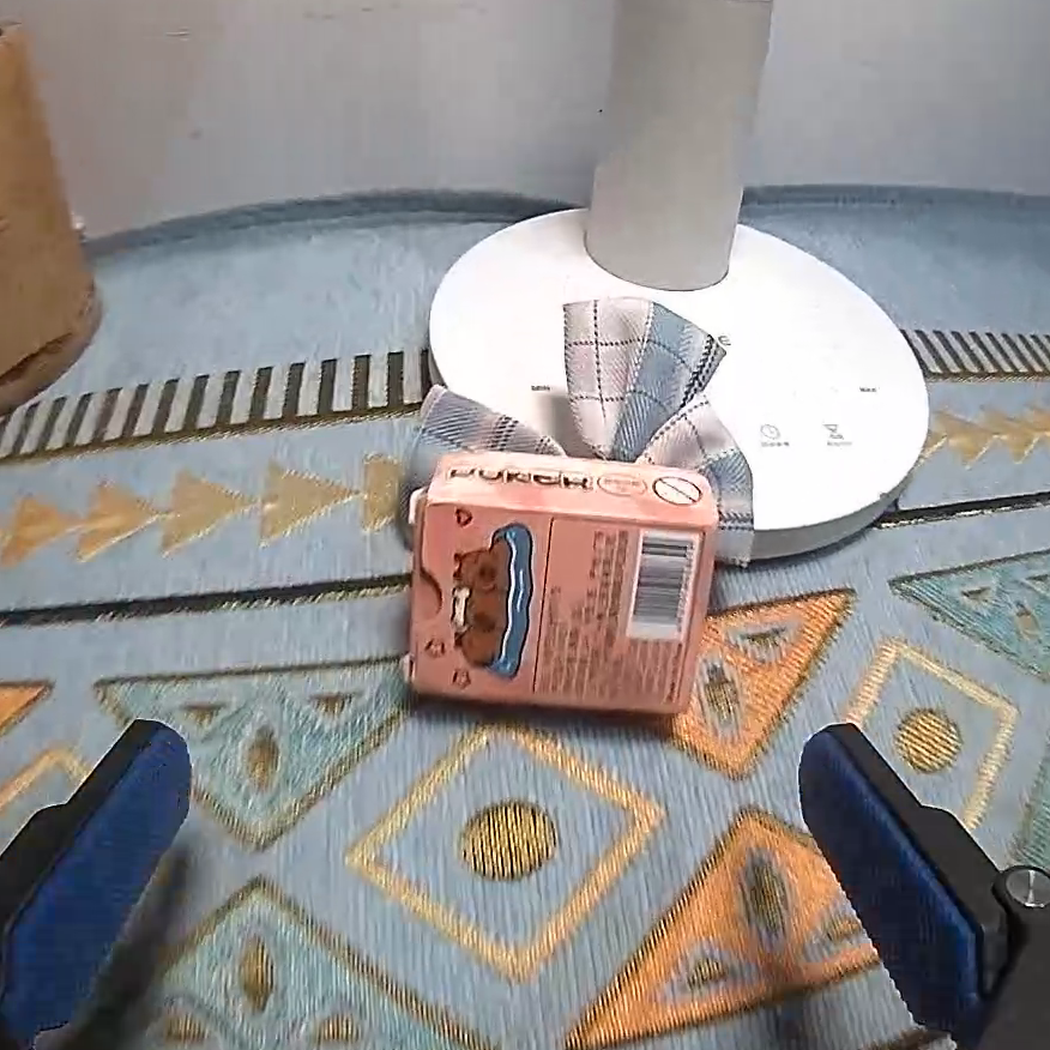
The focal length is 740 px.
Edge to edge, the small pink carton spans 5.6 centimeters.
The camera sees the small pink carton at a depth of 13.6 centimeters.
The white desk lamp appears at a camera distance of 19.8 centimeters.
